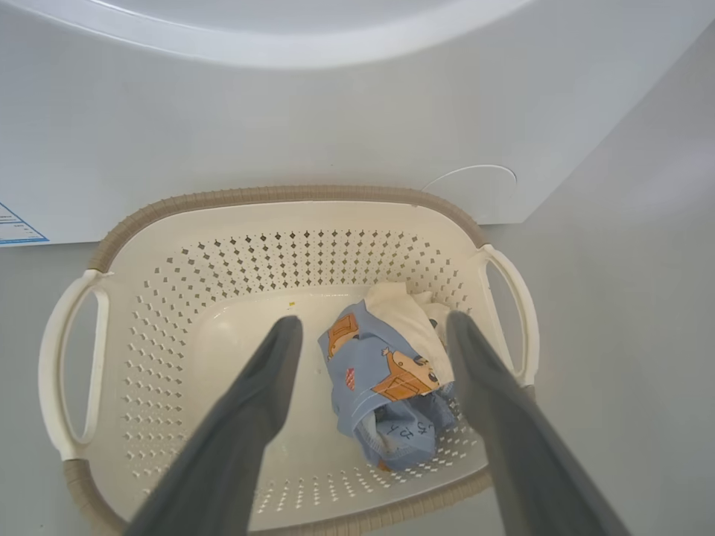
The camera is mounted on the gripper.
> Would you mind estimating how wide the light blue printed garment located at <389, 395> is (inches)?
3.4 inches wide.
